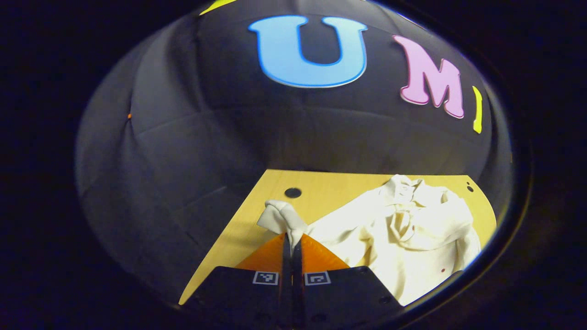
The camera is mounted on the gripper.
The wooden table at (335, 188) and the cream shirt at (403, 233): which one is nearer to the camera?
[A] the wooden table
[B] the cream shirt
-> [B]
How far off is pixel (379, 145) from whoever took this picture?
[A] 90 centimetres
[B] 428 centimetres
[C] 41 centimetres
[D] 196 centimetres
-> [C]
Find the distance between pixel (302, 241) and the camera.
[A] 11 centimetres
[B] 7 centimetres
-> [A]
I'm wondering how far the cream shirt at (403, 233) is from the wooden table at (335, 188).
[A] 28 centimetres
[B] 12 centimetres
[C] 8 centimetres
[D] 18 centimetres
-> [A]
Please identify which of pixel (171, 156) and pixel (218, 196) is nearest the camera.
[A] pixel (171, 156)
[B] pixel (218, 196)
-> [A]
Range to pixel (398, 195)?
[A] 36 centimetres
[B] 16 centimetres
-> [A]
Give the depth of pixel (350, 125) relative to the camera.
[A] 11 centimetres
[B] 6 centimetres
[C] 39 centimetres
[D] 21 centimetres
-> [C]
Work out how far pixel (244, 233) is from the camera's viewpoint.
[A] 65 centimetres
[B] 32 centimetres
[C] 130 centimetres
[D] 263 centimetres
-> [B]
